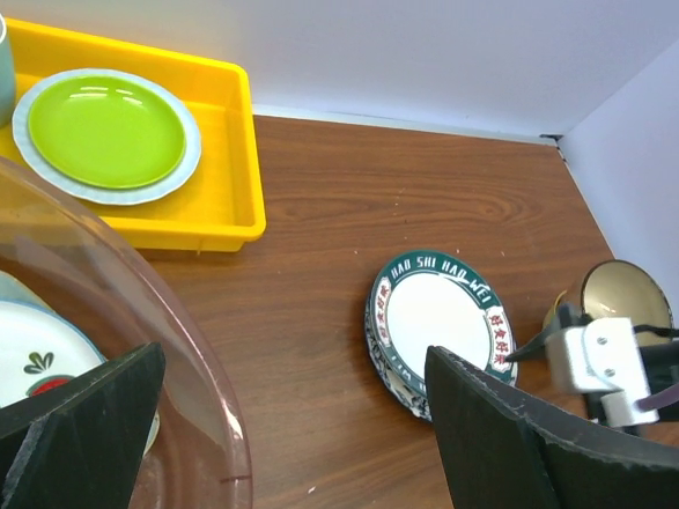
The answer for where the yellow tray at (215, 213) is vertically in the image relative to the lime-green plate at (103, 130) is down.
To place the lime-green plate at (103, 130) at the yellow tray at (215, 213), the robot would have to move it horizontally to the right in the image.
